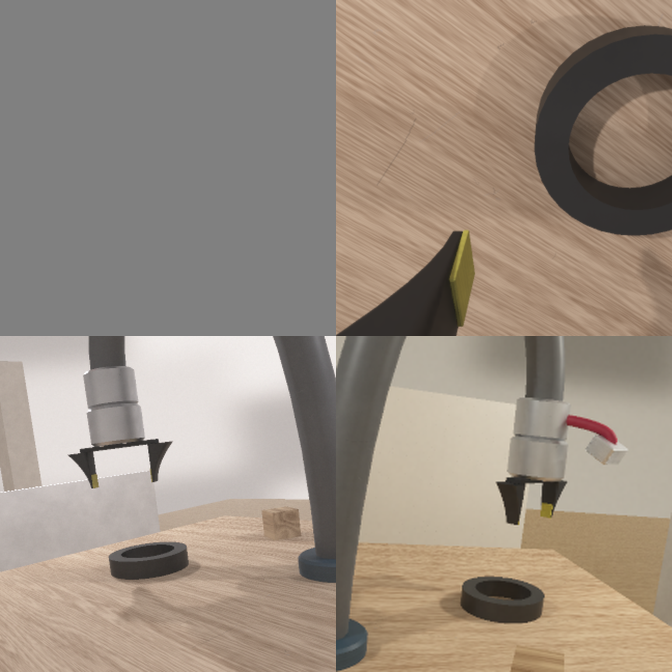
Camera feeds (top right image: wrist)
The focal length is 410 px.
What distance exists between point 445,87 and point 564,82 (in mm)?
68

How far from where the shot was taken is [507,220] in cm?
26.1

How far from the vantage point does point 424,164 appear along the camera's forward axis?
0.813 feet

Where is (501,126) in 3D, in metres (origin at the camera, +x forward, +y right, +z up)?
(0.231, -0.001, 0.023)

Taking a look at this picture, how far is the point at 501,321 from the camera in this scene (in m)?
0.304

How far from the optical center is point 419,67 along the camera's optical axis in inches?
8.67

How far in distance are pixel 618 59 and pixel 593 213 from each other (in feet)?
0.281

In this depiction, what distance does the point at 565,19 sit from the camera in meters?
0.200

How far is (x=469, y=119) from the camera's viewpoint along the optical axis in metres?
0.231

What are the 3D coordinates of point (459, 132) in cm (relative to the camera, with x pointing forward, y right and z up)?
(23.5, -2.5, 2.0)

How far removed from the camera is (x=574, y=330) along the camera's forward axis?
302mm

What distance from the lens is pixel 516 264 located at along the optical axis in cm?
27.7

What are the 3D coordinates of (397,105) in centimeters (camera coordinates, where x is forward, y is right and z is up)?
(23.2, -5.8, 3.5)

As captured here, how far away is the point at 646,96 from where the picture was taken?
0.214 metres

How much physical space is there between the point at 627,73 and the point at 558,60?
0.131 ft
